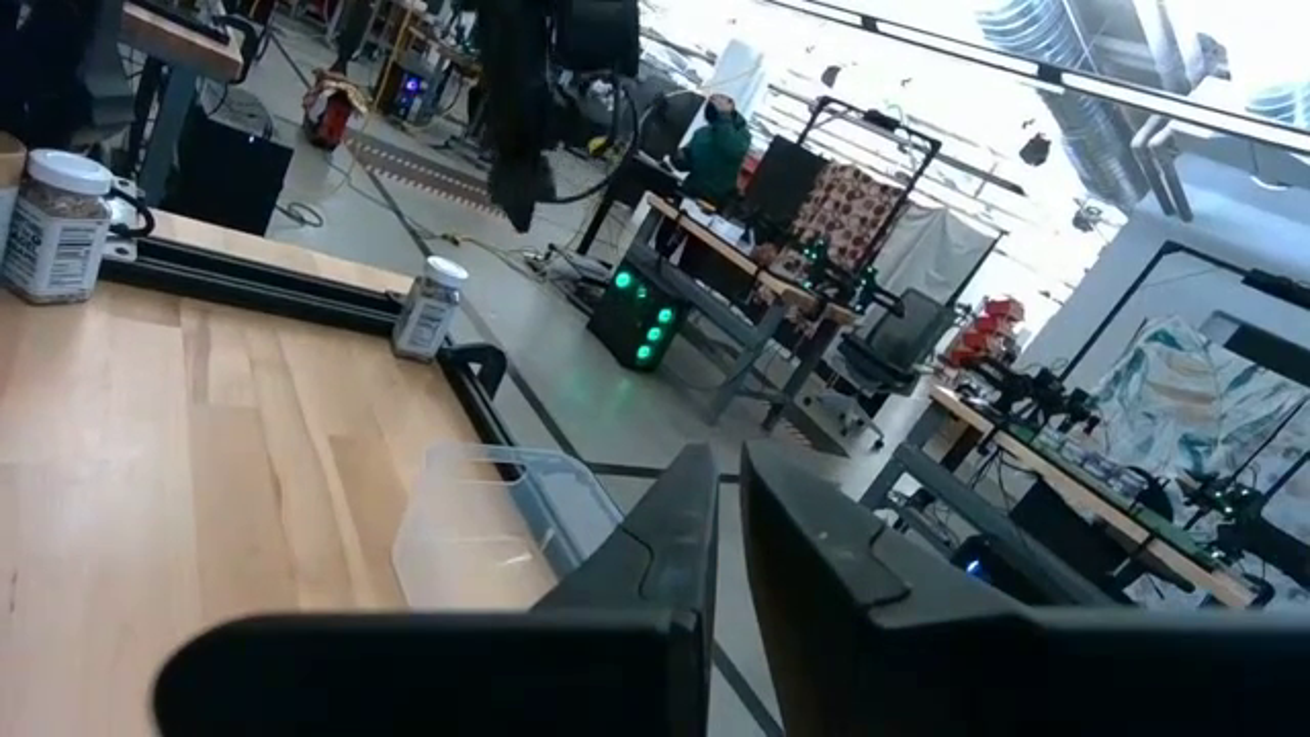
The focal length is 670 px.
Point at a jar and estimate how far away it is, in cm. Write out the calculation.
Position in the image: (430, 308)
Edge pixels: (411, 358), (446, 260)
Size in pixels = √((446 − 411)² + (358 − 260)²) = 104 px
Actual size ≈ 11.3 cm
Depth = focal length × actual size / size in pixels = 670 × 11.3 / 104 = 72.8 cm
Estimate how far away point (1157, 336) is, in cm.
361.5
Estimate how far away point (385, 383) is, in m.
0.65
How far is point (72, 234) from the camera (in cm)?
48.3
